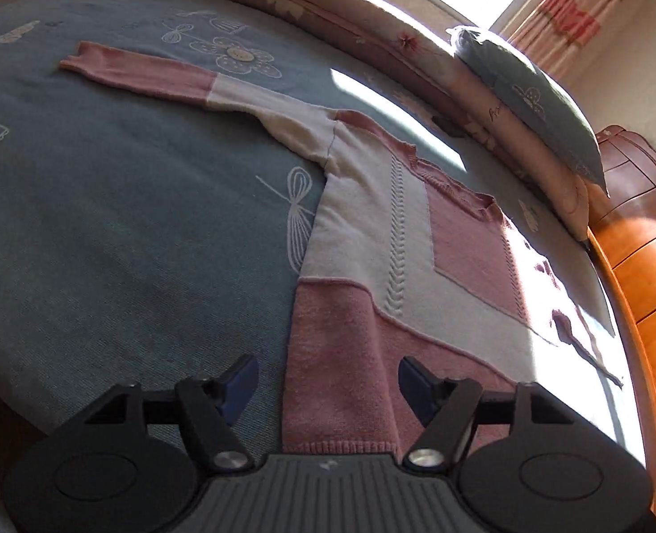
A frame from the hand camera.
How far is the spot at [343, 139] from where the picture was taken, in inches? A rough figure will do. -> 16
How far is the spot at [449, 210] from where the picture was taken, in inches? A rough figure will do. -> 19
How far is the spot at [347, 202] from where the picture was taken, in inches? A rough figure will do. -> 13
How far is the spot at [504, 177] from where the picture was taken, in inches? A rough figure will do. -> 33
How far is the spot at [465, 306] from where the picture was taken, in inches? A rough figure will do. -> 14
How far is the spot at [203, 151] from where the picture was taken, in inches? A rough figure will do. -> 11
